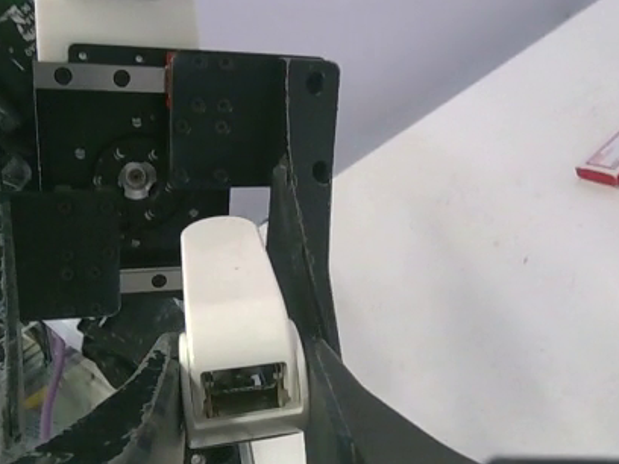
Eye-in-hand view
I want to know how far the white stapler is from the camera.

~0.132m

